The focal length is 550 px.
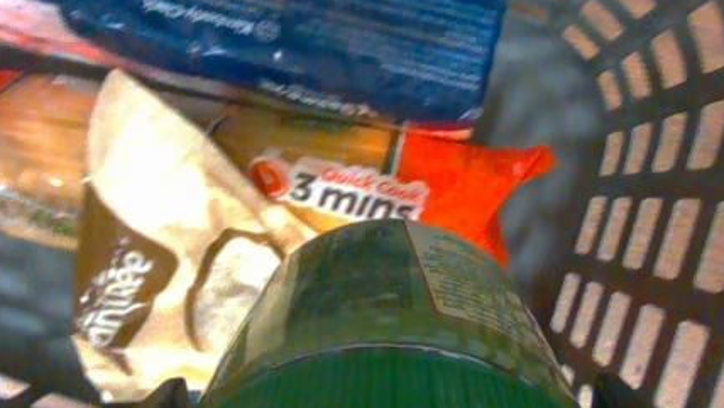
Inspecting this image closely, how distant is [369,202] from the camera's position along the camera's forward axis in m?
0.225

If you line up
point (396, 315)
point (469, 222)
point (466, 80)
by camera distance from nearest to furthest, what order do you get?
1. point (396, 315)
2. point (466, 80)
3. point (469, 222)

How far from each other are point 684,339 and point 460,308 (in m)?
0.107

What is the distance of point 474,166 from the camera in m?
0.233

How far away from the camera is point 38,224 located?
9.84 inches

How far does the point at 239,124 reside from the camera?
235mm

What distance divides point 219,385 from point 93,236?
0.555 ft

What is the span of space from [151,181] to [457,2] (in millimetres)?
130

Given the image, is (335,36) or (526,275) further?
(526,275)

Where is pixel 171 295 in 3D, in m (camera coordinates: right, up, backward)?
(-0.073, -0.035, -0.217)

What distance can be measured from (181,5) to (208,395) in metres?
0.160

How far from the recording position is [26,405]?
9.85 inches

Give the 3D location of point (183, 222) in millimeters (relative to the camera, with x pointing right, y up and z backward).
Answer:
(-67, -7, -212)

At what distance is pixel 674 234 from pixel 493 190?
8.2cm

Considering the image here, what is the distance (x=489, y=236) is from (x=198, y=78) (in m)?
0.139

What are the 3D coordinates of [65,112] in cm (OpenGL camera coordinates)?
(-12.7, 3.9, -24.3)

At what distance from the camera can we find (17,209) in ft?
0.819

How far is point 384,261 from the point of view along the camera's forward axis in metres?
0.090

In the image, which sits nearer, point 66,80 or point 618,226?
point 618,226

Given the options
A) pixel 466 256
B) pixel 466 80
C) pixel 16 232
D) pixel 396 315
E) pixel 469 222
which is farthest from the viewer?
pixel 16 232

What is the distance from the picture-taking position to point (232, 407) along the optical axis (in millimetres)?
68

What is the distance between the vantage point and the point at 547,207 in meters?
0.251

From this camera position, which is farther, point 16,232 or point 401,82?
point 16,232
